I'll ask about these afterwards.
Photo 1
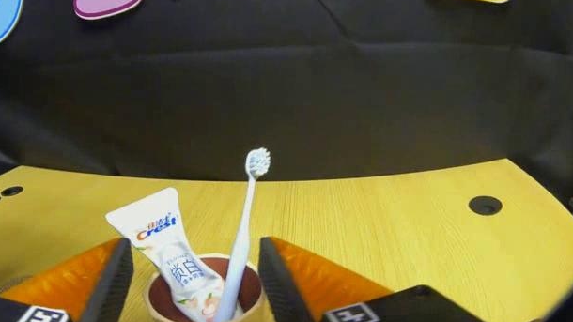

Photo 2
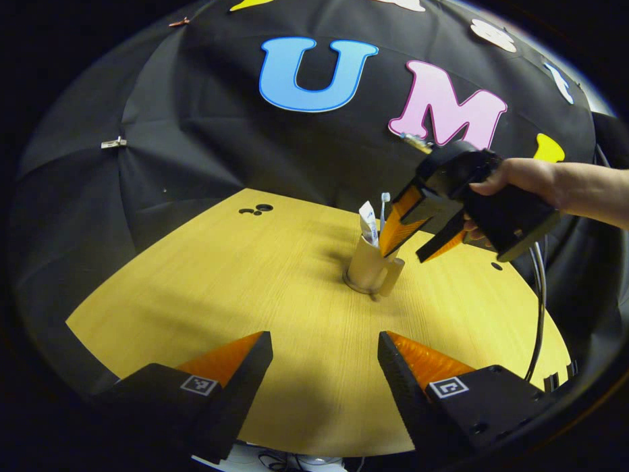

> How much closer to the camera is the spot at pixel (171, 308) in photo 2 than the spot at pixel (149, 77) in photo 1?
13.4 cm.
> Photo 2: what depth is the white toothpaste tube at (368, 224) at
34.0 cm.
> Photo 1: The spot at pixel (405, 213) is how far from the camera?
34.1 cm.
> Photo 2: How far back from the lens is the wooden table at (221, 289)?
30.9 cm.
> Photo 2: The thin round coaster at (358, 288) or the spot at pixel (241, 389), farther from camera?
The thin round coaster at (358, 288).
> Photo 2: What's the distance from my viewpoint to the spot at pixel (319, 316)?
29.7 cm.
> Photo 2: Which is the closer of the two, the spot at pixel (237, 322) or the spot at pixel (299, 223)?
The spot at pixel (237, 322).
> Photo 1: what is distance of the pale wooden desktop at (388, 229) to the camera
31.7 cm.
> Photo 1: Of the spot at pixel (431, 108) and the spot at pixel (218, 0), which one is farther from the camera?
The spot at pixel (431, 108).
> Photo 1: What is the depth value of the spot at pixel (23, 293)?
7.6 cm.
